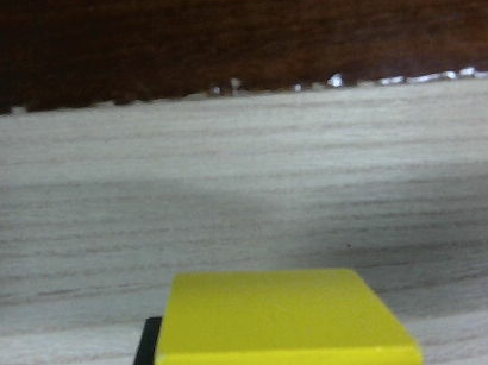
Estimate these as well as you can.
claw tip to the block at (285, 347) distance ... 5.7 centimetres
